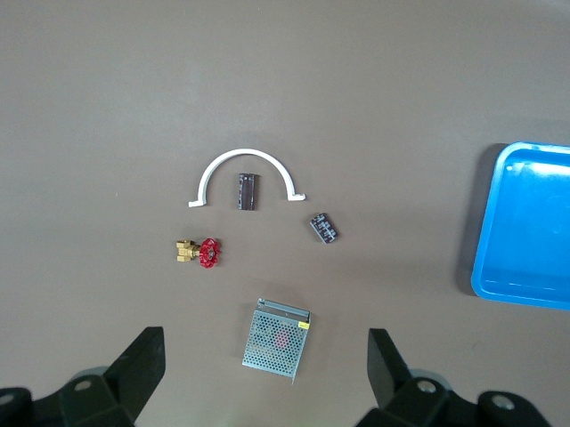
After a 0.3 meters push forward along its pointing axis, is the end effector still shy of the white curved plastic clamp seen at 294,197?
yes
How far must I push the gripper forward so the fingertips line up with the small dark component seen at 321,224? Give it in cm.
41.8 centimeters
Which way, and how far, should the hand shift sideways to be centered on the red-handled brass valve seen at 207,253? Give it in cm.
left by 12.8 centimeters
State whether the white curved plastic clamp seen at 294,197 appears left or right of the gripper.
right
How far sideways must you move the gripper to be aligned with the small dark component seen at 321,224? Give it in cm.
right by 6.7 centimeters
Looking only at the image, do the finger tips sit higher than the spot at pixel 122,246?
no
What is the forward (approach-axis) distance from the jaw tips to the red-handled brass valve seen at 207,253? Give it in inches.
16.6 inches
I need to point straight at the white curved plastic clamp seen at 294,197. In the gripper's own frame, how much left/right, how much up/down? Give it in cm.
right by 2.0 centimeters / up by 5.8 centimeters
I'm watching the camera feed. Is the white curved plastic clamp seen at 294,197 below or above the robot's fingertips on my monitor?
above
